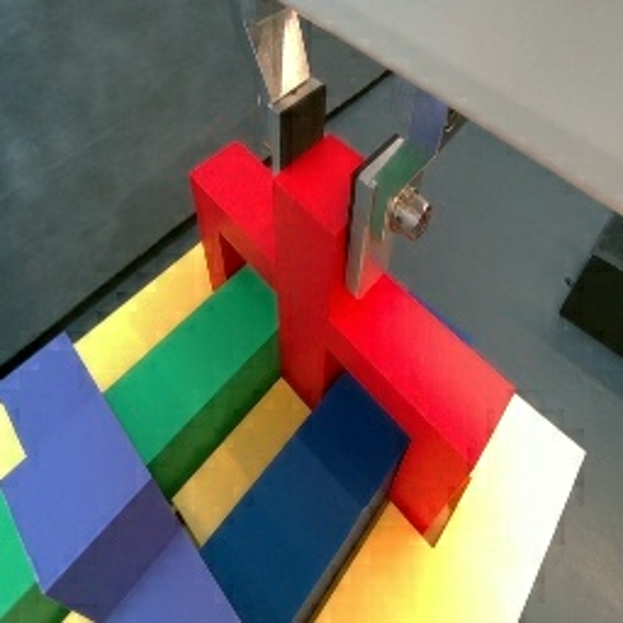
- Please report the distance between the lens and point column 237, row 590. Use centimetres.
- Roughly 13.5 centimeters
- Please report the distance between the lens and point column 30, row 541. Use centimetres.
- Roughly 9.5 centimeters
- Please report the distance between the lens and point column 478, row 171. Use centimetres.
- Roughly 38.5 centimeters
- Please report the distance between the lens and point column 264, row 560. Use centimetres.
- Roughly 13.9 centimeters
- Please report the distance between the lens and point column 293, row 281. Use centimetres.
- Roughly 15.5 centimeters
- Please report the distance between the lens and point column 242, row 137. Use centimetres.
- Roughly 37.0 centimeters
